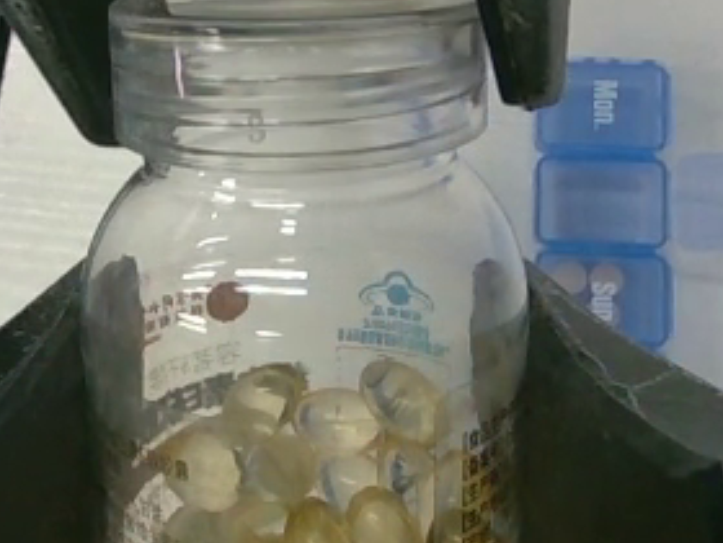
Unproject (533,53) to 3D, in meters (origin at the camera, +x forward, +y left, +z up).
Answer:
(0.095, -0.016, 0.021)

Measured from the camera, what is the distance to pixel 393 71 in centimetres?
9.3

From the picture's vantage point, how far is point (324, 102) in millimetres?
93

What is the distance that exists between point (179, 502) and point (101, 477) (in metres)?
0.014

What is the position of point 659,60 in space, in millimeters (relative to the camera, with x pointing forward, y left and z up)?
(318, -95, 67)

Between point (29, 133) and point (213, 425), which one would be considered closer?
point (213, 425)

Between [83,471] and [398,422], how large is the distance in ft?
0.114

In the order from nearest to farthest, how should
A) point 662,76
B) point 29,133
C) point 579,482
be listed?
1. point 579,482
2. point 662,76
3. point 29,133

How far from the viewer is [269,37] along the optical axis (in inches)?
3.57

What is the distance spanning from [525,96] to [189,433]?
0.153ft

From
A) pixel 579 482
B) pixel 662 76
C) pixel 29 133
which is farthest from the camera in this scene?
pixel 29 133

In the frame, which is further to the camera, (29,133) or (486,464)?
(29,133)

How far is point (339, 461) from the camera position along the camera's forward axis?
3.97 inches

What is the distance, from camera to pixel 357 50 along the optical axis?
9.2cm

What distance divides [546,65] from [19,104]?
269 millimetres

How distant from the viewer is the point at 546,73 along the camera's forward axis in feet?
0.317

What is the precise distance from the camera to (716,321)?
314mm

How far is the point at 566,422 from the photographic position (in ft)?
0.320

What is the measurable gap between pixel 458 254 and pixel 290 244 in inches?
0.71

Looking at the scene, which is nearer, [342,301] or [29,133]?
[342,301]

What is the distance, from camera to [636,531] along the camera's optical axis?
0.257 ft

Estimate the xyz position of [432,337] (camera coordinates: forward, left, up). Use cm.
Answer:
(10.2, -0.7, -0.6)
